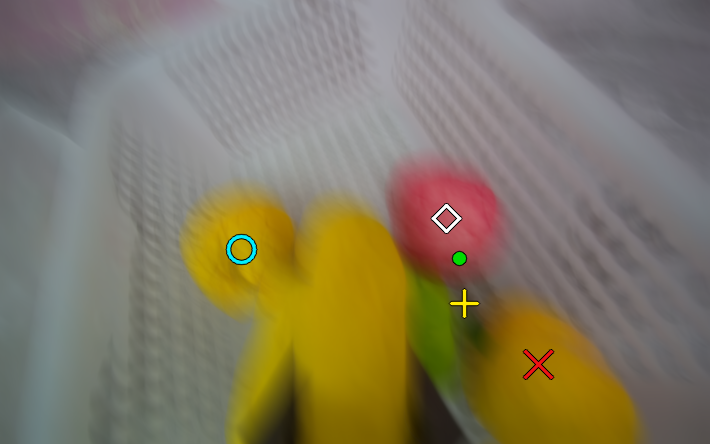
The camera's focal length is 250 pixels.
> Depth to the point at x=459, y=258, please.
5.6 inches
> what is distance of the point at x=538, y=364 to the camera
4.2 inches
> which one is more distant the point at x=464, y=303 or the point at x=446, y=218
The point at x=464, y=303
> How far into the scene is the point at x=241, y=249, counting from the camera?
6.1 inches
